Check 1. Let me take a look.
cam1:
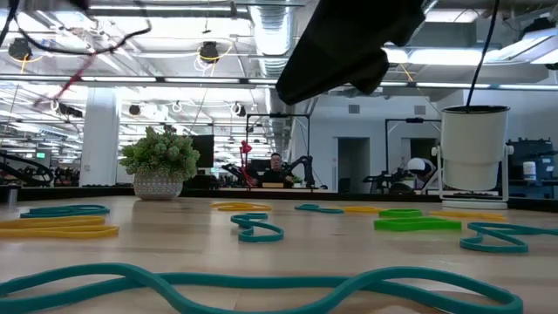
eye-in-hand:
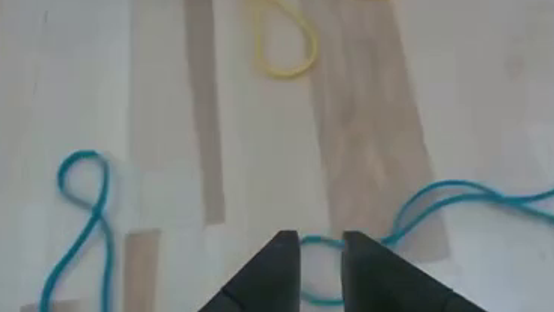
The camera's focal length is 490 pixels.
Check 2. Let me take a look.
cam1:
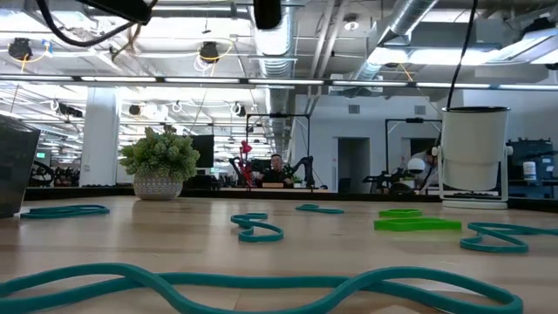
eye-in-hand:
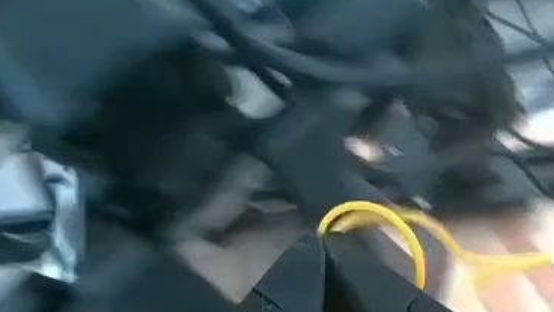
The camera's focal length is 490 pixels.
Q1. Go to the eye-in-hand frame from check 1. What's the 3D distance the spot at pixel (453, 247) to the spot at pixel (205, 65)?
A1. Close to 13.9 cm.

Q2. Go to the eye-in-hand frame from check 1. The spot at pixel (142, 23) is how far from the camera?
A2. Somewhere near 25.2 cm.

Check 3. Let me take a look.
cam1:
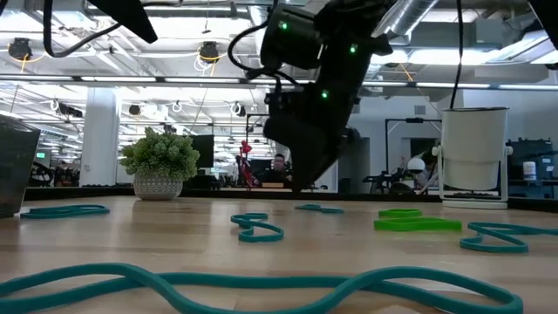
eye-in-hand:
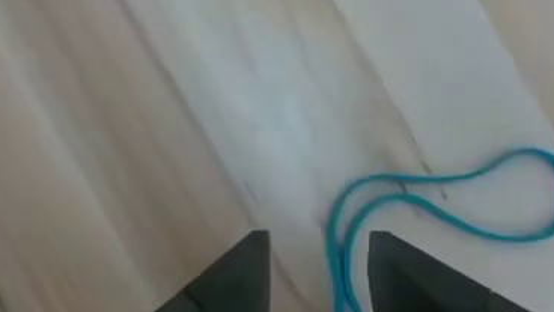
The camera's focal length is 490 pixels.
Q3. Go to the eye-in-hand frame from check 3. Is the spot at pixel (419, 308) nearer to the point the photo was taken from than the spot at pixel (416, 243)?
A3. yes

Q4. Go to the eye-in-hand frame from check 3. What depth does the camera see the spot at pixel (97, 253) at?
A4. Estimated at 12.9 cm.

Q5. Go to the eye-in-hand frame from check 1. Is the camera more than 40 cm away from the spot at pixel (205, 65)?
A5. no

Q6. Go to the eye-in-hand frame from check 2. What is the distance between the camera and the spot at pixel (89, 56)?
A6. Around 11.9 cm.

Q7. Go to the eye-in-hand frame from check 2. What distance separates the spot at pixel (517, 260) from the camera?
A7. About 40.8 cm from the camera.

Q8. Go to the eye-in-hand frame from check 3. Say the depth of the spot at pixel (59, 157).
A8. Around 13.0 cm.

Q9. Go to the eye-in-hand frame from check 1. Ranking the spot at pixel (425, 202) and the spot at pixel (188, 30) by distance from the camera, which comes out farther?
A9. The farther one is the spot at pixel (188, 30).

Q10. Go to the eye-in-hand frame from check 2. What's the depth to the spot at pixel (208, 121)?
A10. I'd estimate 15.9 cm.

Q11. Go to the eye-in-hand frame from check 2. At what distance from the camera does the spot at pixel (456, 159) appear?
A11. It's about 45.8 cm away.

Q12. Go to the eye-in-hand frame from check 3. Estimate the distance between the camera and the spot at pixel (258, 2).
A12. The spot at pixel (258, 2) sits about 14.5 cm away.

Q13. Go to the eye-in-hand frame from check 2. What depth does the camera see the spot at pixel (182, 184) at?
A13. It's 15.7 cm away.

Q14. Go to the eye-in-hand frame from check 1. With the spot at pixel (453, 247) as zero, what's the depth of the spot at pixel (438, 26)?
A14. I'd say 4.2 cm.

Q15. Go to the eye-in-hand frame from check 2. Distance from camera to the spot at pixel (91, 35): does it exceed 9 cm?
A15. yes

